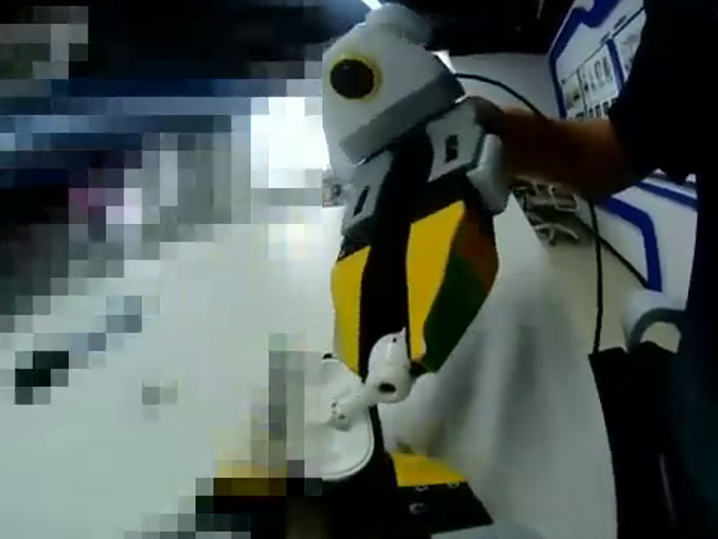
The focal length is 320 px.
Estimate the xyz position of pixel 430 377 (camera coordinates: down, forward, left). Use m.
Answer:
(0.060, 0.168, -0.041)

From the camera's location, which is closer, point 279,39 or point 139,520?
point 139,520

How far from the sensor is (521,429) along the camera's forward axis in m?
0.118

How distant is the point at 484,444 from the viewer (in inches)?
4.57

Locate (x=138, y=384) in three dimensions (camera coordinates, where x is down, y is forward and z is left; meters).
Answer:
(0.086, 0.189, 0.172)

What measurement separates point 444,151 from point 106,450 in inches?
9.59

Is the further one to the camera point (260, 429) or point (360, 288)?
point (260, 429)

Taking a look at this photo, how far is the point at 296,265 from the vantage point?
41.4 cm

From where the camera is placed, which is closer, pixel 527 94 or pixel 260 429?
pixel 260 429

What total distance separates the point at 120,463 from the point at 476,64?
490.1cm

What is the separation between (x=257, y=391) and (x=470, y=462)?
5.10 inches

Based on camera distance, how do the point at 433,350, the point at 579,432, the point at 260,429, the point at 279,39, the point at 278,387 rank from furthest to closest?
the point at 279,39
the point at 278,387
the point at 260,429
the point at 579,432
the point at 433,350

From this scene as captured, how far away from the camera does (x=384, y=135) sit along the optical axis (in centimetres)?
15.5

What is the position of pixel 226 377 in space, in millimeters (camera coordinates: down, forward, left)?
(73, 194, 91)

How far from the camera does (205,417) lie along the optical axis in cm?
15.4

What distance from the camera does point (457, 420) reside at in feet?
0.438

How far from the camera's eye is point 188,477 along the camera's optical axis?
0.365 feet

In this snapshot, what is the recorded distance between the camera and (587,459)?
0.090 m

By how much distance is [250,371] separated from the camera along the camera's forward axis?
19.8cm

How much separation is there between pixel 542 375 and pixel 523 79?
4.773 m

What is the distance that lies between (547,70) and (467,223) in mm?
4924

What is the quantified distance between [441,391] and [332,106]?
16.0 cm

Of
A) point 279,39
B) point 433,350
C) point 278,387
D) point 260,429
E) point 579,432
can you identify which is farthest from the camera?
point 279,39
